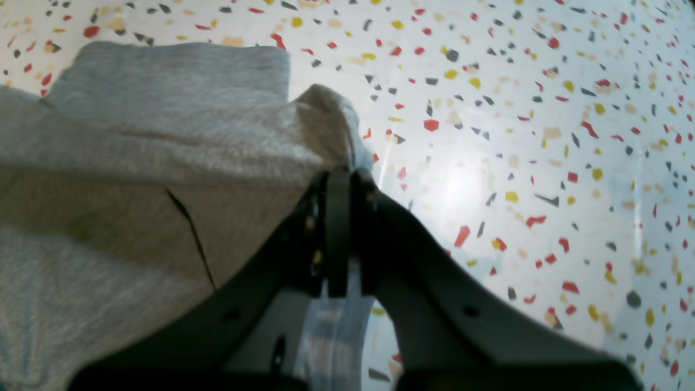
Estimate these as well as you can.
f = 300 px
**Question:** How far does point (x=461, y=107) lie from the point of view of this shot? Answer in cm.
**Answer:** 28.2 cm

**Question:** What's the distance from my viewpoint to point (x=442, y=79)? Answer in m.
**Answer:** 0.288 m

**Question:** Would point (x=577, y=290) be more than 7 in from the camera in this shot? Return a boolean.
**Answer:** true

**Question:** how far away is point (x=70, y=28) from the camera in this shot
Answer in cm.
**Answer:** 24.5 cm

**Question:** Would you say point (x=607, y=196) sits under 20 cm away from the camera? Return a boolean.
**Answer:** false

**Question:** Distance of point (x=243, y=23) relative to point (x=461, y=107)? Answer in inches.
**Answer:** 8.5 in

